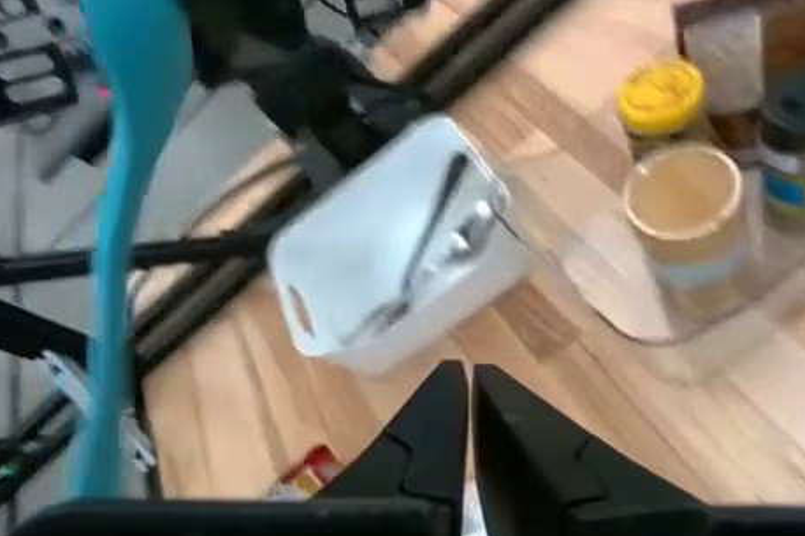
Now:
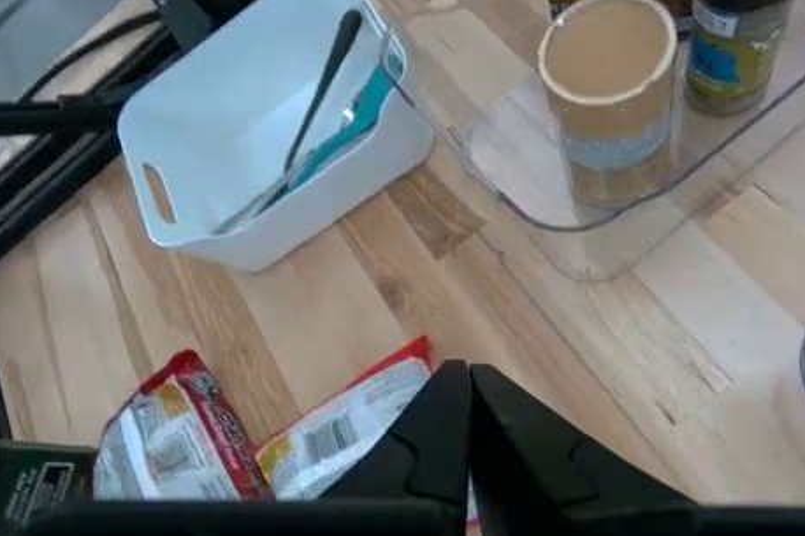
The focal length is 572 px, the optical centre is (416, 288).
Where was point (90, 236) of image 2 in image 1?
[237, 346]
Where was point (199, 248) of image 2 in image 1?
[334, 357]
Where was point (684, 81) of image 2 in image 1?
[760, 206]
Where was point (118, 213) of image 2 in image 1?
[261, 328]
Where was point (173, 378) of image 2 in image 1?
[308, 469]
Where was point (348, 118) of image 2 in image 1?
[457, 242]
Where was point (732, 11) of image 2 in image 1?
[792, 151]
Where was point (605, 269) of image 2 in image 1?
[697, 373]
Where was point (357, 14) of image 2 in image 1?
[463, 157]
